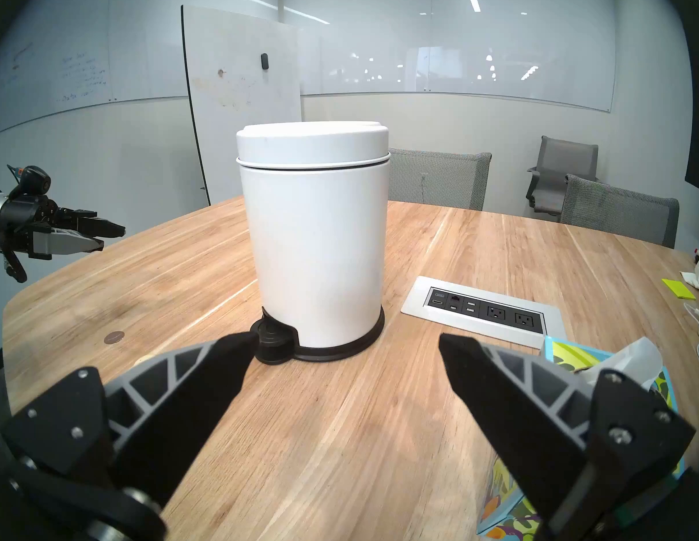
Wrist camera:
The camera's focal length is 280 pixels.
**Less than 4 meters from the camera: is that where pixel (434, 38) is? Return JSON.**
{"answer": true}

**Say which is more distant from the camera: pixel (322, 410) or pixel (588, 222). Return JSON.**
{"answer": "pixel (588, 222)"}

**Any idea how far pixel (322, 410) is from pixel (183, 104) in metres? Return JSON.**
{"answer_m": 2.40}

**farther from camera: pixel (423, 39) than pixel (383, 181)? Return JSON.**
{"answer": true}

